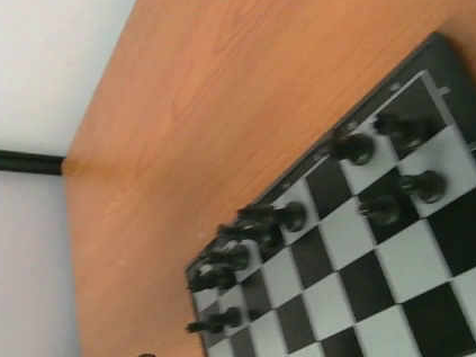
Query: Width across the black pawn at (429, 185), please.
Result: about 0.013 meters
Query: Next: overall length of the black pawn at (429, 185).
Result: about 0.020 meters
